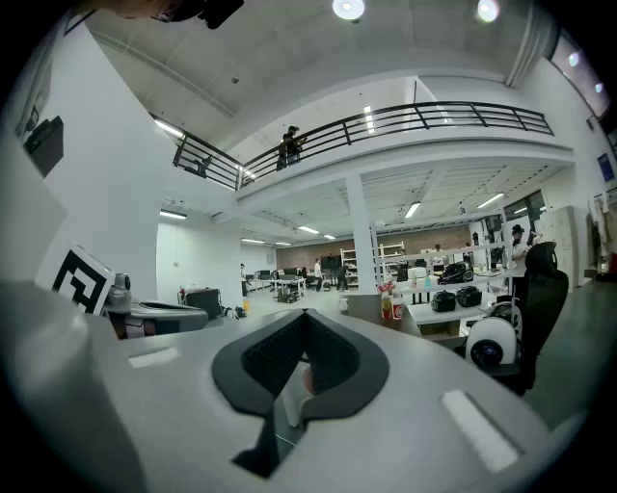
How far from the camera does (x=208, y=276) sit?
3.284 meters

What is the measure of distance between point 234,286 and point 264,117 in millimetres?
4670

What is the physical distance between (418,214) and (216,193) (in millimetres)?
5782

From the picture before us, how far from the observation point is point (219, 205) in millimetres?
2673

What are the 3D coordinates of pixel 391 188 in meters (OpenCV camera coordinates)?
(1.750, -1.149, 2.694)

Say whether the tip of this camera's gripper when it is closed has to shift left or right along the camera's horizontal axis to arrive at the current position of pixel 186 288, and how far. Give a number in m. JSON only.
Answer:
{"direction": "left", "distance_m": 2.596}

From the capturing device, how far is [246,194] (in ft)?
8.824

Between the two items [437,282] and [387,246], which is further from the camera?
[387,246]

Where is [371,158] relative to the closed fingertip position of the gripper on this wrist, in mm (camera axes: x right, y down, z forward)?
(881, -1220, 1639)

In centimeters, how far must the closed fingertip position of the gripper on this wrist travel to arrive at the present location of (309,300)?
517.9

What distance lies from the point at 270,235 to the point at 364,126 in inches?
193.18

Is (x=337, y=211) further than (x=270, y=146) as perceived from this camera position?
No

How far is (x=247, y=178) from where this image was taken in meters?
3.221

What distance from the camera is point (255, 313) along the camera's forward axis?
387.4cm

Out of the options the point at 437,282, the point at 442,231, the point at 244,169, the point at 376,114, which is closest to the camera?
the point at 437,282

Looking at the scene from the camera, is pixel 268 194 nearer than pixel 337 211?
Yes

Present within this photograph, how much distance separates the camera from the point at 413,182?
7.969 ft

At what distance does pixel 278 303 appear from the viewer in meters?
4.805

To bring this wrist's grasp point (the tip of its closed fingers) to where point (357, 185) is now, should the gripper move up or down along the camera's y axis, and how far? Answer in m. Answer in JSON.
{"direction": "up", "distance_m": 0.831}

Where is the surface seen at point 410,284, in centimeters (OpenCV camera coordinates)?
(141.0, 57.2, 173.4)

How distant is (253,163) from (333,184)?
2.299 meters

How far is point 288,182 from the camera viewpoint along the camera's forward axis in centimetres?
232.5

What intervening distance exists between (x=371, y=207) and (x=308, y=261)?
376.3 centimetres

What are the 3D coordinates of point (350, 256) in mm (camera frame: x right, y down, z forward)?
(1738, 550, 5820)

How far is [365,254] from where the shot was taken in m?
1.722

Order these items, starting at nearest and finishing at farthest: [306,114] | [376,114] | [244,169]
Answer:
1. [376,114]
2. [244,169]
3. [306,114]

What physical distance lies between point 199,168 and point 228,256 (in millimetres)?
2484
